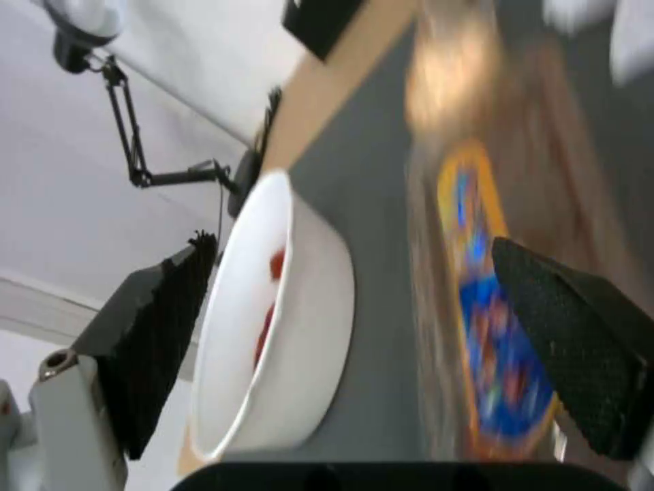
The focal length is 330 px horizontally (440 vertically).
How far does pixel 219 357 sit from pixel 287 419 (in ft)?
0.53

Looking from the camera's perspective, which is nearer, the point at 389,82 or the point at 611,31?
the point at 611,31

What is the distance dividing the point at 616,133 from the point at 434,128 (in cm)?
11.1

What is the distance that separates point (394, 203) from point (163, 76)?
860mm

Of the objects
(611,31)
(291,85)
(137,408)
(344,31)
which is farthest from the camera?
(291,85)

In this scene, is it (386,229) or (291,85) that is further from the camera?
(291,85)

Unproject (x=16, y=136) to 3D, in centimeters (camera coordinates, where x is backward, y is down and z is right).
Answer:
(-81.2, -19.4, -77.3)

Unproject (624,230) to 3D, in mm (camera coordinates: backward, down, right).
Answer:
(-163, -4, 147)

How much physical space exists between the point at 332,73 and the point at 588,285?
0.55 m

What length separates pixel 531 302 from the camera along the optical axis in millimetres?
100

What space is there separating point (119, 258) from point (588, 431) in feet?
3.55

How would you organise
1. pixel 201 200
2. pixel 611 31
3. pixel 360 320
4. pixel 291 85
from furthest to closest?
pixel 201 200 > pixel 291 85 > pixel 360 320 > pixel 611 31

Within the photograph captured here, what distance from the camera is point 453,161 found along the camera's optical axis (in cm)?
26.0

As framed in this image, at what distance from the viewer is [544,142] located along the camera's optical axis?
209 mm

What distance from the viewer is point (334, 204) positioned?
0.43 m

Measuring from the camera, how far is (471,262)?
0.733 ft

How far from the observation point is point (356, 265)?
0.35 m

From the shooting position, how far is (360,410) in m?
0.28

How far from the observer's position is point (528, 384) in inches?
6.79

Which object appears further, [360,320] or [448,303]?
[360,320]

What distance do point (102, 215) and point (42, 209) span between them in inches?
5.08

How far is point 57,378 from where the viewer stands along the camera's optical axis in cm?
6.6

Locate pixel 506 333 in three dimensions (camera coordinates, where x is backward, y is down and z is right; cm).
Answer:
(-18.9, 3.9, 10.2)
